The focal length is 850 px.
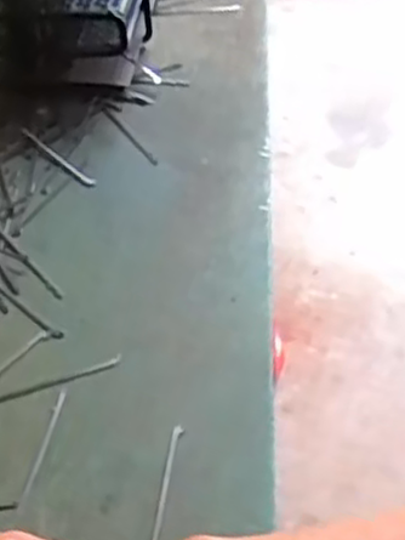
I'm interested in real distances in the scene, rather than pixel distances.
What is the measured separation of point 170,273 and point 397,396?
78.6cm

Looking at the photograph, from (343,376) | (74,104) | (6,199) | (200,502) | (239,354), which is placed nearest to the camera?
(200,502)

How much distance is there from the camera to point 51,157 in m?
0.774

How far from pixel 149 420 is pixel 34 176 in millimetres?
293

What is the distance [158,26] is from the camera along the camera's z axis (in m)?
0.940

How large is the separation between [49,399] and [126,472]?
0.277 ft

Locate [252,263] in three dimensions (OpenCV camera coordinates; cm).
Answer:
(3.8, -0.5, 66.0)

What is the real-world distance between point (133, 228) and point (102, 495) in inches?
9.88

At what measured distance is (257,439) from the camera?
55.1 centimetres

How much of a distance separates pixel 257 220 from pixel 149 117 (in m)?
0.193

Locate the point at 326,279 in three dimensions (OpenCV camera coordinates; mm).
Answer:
(218, 16, 1523)

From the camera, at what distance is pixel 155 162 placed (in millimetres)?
774

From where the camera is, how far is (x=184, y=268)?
66.2 centimetres

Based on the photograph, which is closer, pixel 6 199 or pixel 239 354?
pixel 239 354

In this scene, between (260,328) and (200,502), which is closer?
(200,502)

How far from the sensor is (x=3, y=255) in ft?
2.240

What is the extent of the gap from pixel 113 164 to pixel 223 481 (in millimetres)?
339

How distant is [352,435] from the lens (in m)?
1.291

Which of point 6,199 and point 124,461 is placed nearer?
point 124,461

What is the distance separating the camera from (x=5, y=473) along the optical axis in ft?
1.757

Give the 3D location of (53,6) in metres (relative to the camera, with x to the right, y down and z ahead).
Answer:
(-0.144, -0.256, 0.814)

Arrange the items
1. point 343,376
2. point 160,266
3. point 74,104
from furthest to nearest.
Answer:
1. point 343,376
2. point 74,104
3. point 160,266

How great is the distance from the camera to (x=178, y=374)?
592 millimetres
